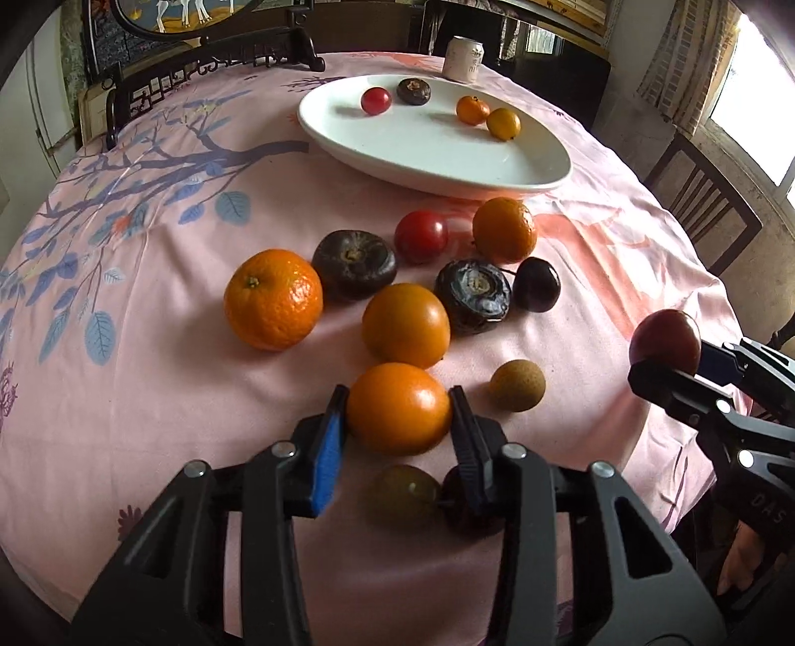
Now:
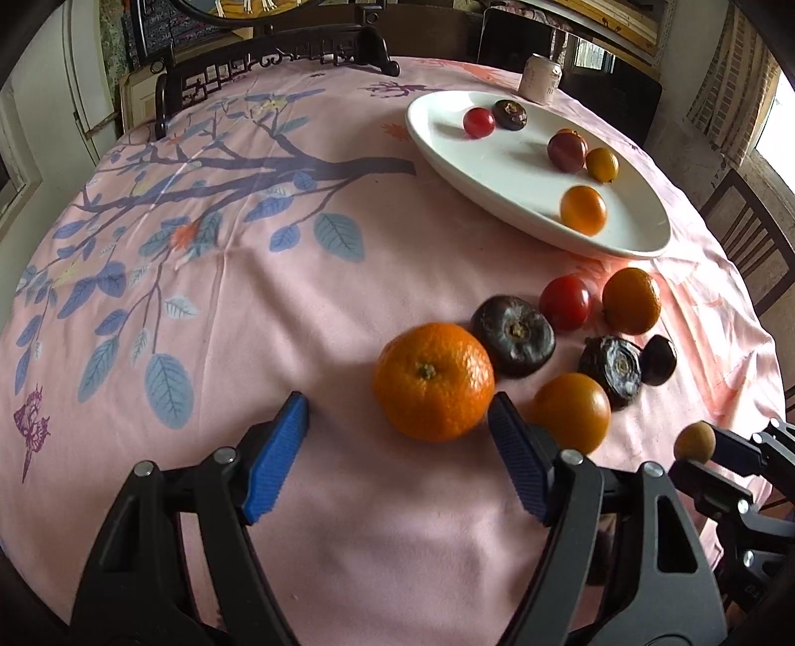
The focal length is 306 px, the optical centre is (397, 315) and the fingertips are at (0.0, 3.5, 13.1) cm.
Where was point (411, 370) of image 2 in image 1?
[241, 283]
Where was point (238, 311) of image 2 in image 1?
[151, 271]
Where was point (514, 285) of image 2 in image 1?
[378, 229]
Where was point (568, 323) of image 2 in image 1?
[421, 252]
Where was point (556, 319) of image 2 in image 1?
[406, 249]
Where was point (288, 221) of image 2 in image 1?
[197, 201]
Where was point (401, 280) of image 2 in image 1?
[275, 234]
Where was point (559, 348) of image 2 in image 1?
[416, 275]
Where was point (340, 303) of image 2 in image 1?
[224, 256]
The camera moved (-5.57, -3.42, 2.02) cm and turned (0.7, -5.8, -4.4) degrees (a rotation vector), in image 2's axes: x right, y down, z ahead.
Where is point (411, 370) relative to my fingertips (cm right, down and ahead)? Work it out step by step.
Match in image 1: (241, 283)
Lens distortion: too large to triangulate
Depth by eye ≈ 10.0 cm
Right of the camera = (x − centre x) × depth ÷ focal length = (411 − 397) × 10.0 ÷ 306 = 0.5 cm
Down from the camera = (y − centre y) × depth ÷ focal length = (370 − 315) × 10.0 ÷ 306 = 1.8 cm
From the fingertips = (right, down, depth) − fingertips = (0.5, 1.8, 10.0) − (0.0, 3.5, 13.1) = (0.5, -1.7, -3.1) cm
Between the fingers? no
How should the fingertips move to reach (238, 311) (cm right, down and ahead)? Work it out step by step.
Match in image 1: (151, 271)
Lens distortion: too large to triangulate
Depth by eye ≈ 13.9 cm
Right of the camera ≈ -8.0 cm
Down from the camera ≈ -0.2 cm
From the fingertips = (right, down, depth) − fingertips = (-8.0, -0.2, 13.9) − (0.0, 3.5, 13.1) = (-8.0, -3.7, 0.8) cm
Between the fingers? no
